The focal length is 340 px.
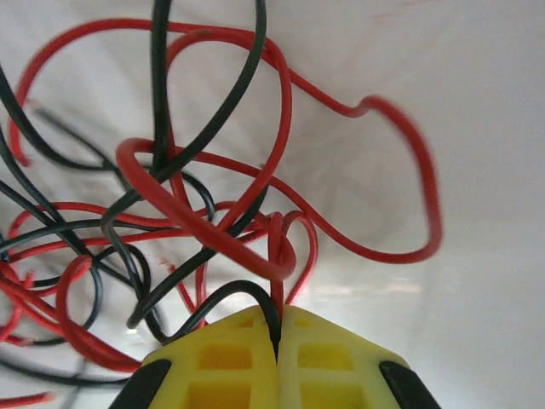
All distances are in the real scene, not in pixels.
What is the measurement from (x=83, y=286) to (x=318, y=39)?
14.5 cm

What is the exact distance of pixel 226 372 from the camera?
0.199 ft

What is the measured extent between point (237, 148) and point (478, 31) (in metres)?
0.09

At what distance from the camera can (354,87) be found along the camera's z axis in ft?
0.38

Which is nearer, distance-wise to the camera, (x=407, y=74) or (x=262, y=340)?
(x=262, y=340)

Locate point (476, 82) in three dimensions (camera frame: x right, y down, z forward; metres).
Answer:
(0.067, -0.040, 0.109)

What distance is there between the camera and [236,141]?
127mm

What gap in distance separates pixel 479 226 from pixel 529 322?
0.04 meters

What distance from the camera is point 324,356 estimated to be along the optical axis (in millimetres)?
73

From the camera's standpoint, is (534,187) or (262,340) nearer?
(262,340)

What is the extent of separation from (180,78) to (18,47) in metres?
0.07

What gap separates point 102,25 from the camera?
12.6 cm

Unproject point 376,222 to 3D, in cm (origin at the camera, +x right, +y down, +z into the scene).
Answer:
(3.9, 0.7, 12.4)

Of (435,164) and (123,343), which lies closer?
(435,164)

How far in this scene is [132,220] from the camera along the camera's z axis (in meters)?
0.13

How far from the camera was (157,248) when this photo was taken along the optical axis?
142 millimetres

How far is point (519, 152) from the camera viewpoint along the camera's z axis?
111 millimetres
